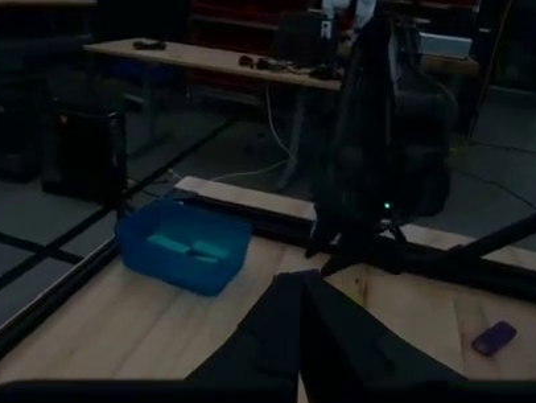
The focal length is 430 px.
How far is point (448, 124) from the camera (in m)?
0.53
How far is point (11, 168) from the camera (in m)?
2.65
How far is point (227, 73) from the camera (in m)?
2.68
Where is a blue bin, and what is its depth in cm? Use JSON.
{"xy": [192, 258], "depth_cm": 59.9}
